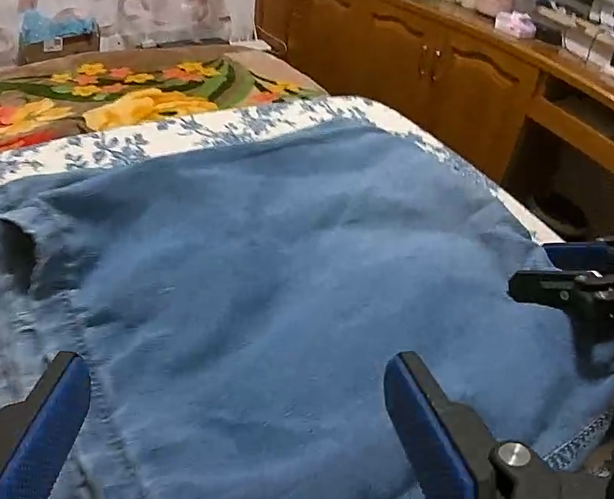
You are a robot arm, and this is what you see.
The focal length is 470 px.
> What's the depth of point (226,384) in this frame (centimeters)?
I'd say 18.0 centimeters.
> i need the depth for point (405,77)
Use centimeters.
It's roughly 151.7 centimeters from the lens.
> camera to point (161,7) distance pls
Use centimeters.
I'd estimate 175.7 centimeters.
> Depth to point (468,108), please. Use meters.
Approximately 1.356 meters.
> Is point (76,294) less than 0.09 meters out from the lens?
Nope.
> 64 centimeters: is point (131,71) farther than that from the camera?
Yep.
